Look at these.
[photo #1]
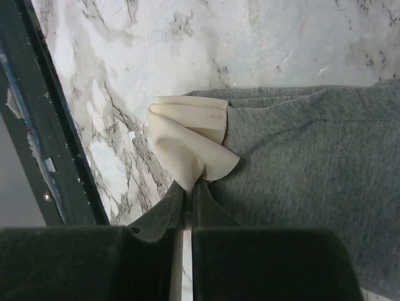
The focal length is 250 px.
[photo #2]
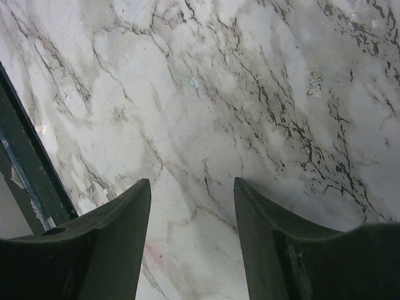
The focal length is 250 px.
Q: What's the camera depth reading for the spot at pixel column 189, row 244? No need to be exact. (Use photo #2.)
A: 195 mm
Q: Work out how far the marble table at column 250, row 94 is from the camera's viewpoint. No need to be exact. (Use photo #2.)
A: 134 mm
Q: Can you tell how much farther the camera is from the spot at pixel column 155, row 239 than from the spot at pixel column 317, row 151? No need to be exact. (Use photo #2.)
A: 92 mm
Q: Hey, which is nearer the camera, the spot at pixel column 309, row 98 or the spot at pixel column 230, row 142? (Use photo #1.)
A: The spot at pixel column 309, row 98
